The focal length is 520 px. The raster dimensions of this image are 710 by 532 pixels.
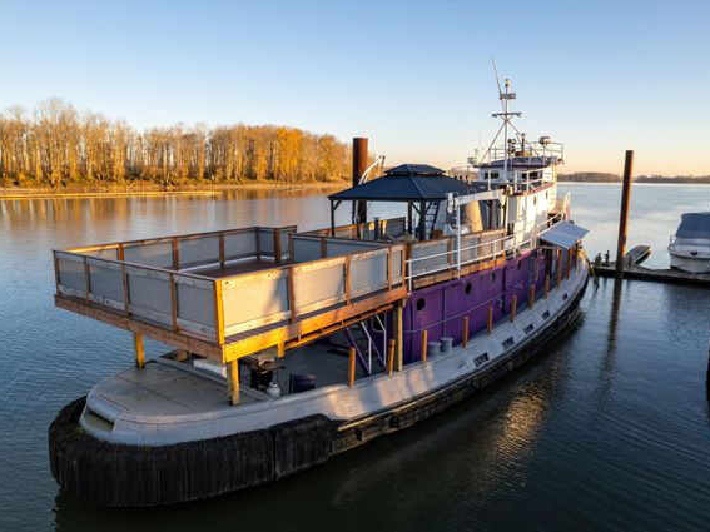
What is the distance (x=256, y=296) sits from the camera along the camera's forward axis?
388 inches

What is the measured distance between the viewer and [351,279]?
11804 mm

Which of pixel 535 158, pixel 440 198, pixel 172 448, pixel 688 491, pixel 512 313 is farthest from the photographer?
pixel 535 158

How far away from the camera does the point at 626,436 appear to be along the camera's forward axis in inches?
558

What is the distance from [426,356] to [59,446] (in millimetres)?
9051

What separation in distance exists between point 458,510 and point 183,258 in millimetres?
9431

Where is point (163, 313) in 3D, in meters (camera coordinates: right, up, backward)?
(-3.76, -0.93, -10.22)

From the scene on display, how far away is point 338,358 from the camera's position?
48.6 feet

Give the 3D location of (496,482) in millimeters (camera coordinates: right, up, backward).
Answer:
(3257, -4990, -12043)

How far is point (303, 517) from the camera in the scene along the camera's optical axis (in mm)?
10720

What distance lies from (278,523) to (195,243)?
25.3 feet

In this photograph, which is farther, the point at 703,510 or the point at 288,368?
the point at 288,368

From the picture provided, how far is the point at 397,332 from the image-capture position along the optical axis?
44.6 feet

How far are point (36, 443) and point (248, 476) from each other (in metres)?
6.49

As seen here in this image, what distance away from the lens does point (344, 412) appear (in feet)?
40.4

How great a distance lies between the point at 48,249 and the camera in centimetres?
4026

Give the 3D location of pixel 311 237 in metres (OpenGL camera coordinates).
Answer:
(-1.16, 0.76, -13.81)

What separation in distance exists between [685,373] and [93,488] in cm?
1893

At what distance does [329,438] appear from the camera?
38.4 feet

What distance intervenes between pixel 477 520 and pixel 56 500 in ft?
29.3

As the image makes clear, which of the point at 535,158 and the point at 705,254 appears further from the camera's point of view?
the point at 705,254

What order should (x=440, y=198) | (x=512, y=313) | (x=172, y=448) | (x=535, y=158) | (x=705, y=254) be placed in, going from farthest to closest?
(x=705, y=254)
(x=535, y=158)
(x=512, y=313)
(x=440, y=198)
(x=172, y=448)

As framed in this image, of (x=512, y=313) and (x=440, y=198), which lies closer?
(x=440, y=198)
